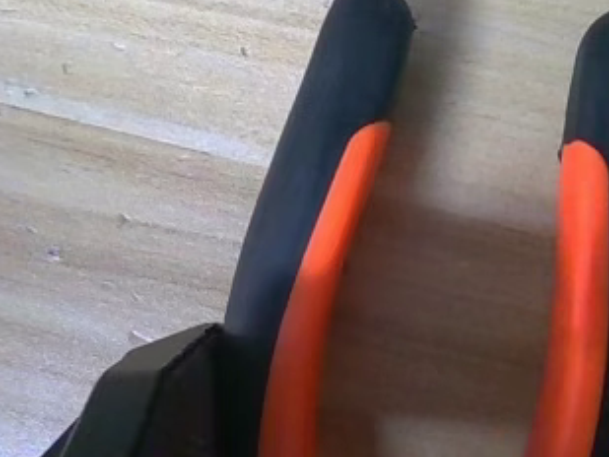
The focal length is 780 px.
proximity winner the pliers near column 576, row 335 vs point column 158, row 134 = The pliers near column 576, row 335
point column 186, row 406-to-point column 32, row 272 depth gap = 1.4 inches
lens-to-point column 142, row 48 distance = 4.8 inches
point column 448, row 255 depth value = 4.3 inches
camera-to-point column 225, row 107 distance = 4.6 inches
